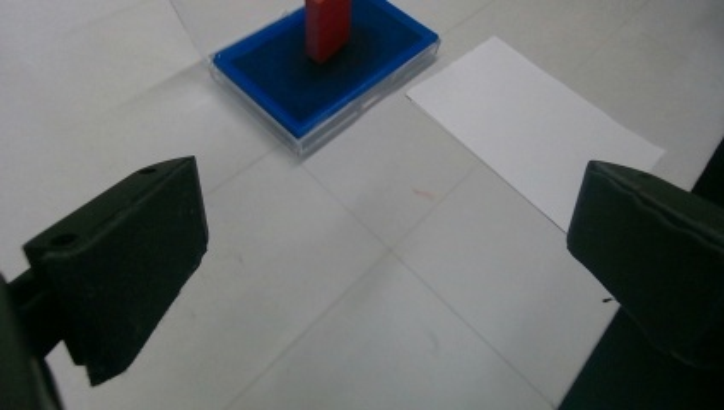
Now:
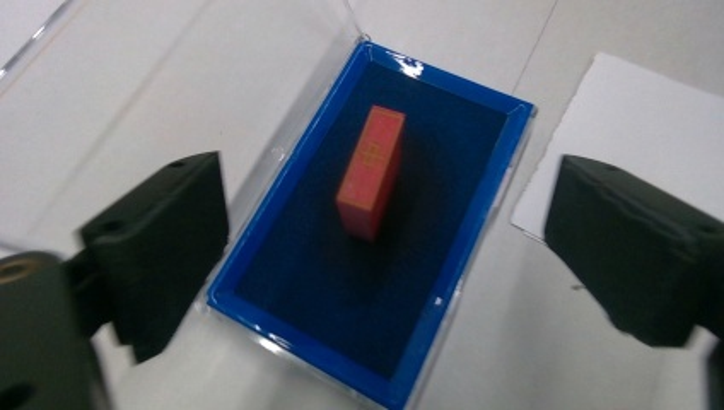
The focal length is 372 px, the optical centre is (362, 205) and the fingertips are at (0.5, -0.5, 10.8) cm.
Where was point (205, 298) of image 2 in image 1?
[213, 56]
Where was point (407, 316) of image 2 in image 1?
[322, 100]
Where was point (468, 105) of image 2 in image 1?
[402, 26]
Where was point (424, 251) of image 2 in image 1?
[346, 77]
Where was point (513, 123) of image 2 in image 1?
[423, 42]
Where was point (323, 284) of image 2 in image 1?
[282, 73]
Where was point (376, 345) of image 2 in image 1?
[299, 106]
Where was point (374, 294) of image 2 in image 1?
[309, 86]
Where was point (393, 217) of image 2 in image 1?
[335, 59]
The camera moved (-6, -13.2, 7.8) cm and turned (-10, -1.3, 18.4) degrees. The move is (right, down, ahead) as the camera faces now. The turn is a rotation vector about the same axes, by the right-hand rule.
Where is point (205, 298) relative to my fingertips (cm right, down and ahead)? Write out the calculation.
Same point in image 1: (213, 56)
Lens distortion: small
Corrected for the turn = (213, 56) rotated by (10, 1.3, -18.4) degrees = (159, 37)
Disparity in y = 37 - 298 = -261 px
Pixels from centre = 37 - 205 = -168 px
Depth = (focal length * move down - pixels from centre * move ahead) / disparity = (372 * (-13.2) - (-168) * 7.8) / (-261) = (-4910.4 - (-1310.4)) / (-261) = -3600 / (-261) = 13.8 cm
Right of the camera = (x - centre x) * depth / focal length = (205 - 362) * 13.8 / 372 = -5.8 cm
Down from the camera = (y - centre y) * depth / focal length = (298 - 205) * 13.8 / 372 = 3.5 cm
Offset = (right, down, depth) - fingertips = (-5.8, 3.5, 13.8) - (0.5, -0.5, 10.8) = (-6.3, 4.0, 3.0) cm
Between the fingers? no
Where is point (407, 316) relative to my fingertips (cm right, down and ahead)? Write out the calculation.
Same point in image 1: (322, 100)
Lens distortion: small
Corrected for the turn = (322, 100) rotated by (10, 1.3, -18.4) degrees = (284, 45)
Disparity in y = 45 - 316 = -271 px
Pixels from centre = 45 - 205 = -160 px
Depth = (focal length * move down - pixels from centre * move ahead) / disparity = (372 * (-13.2) - (-160) * 7.8) / (-271) = (-4910.4 - (-1248)) / (-271) = -3662.4 / (-271) = 13.5 cm
Right of the camera = (x - centre x) * depth / focal length = (407 - 362) * 13.5 / 372 = 1.6 cm
Down from the camera = (y - centre y) * depth / focal length = (316 - 205) * 13.5 / 372 = 4.0 cm
Offset = (right, down, depth) - fingertips = (1.6, 4.0, 13.5) - (0.5, -0.5, 10.8) = (1.1, 4.5, 2.7) cm
Between the fingers? no
